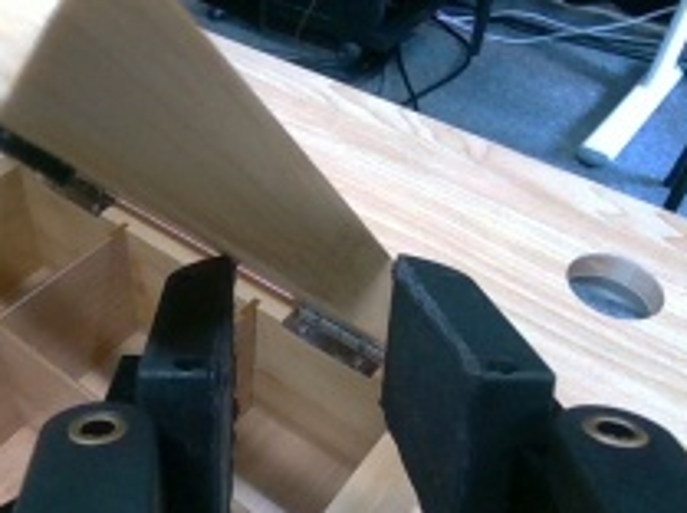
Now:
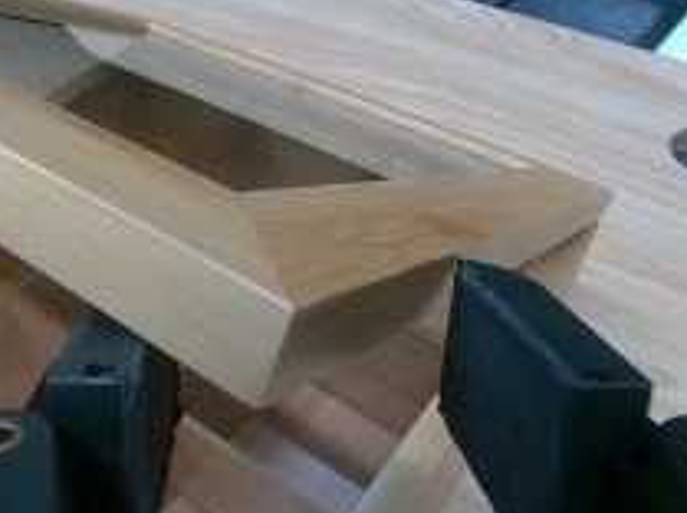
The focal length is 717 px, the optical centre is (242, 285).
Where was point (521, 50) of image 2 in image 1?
[432, 159]
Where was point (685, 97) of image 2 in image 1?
[588, 221]
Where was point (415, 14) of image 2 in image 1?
[333, 113]
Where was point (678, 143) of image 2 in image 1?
[576, 269]
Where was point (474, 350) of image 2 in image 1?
on the gripper
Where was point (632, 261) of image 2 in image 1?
hidden
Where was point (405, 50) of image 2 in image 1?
[317, 152]
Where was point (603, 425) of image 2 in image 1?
on the gripper
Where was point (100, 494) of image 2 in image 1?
on the gripper
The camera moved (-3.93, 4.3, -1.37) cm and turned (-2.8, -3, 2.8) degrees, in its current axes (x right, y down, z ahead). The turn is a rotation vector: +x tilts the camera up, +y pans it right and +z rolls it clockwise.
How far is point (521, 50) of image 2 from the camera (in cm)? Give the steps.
Match in image 1: (432, 159)
Lens distortion: small
Without the rotation = (432, 159) rotated by (2.8, 3, -2.8) degrees = (467, 110)
Shift in y = 110 − 50 = 60 px
Pixels from centre = 110 − 285 = -175 px
Depth = (focal length × move down − pixels from centre × move ahead) ÷ shift = (717 × 4.3 − (-175) × (-1.37)) ÷ 60 = (3083.1 − 239.75) ÷ 60 = 2843.35 ÷ 60 = 47.4 cm
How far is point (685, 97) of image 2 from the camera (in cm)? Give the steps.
Match in image 1: (588, 221)
Lens distortion: small
Without the rotation = (588, 221) rotated by (2.8, 3, -2.8) degrees = (633, 165)
Shift in y = 165 − 97 = 68 px
Pixels from centre = 165 − 285 = -120 px
Depth = (focal length × move down − pixels from centre × move ahead) ÷ shift = (717 × 4.3 − (-120) × (-1.37)) ÷ 68 = (3083.1 − 164.4) ÷ 68 = 2918.7 ÷ 68 = 42.9 cm
